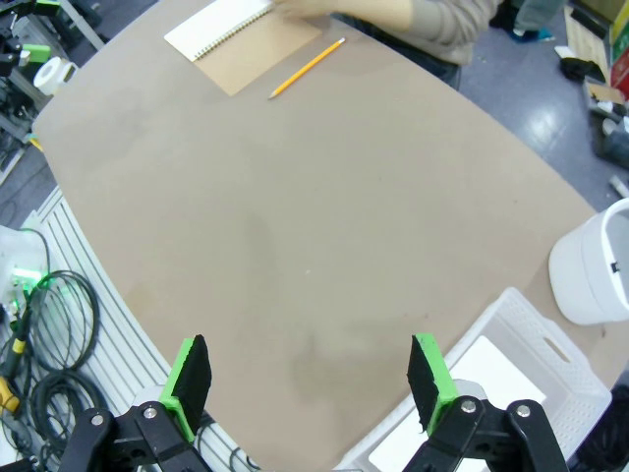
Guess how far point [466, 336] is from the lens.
Looking through the camera, point [466, 336] is about 37.7 cm away.
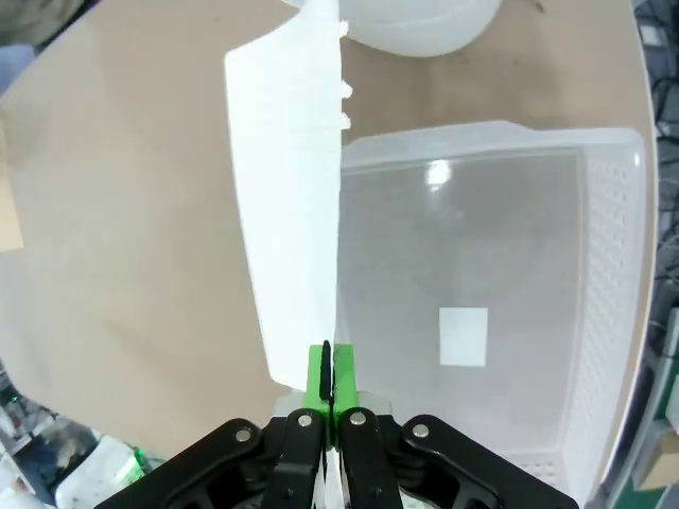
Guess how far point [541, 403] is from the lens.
Looking through the camera, point [541, 403] is about 27.2 cm away.
